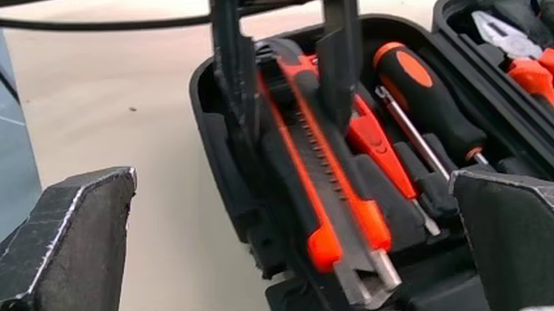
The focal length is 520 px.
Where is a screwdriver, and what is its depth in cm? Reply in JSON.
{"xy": [420, 93], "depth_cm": 26.4}
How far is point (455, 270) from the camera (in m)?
0.213
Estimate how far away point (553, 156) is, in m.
0.232
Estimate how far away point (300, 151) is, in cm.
22.0
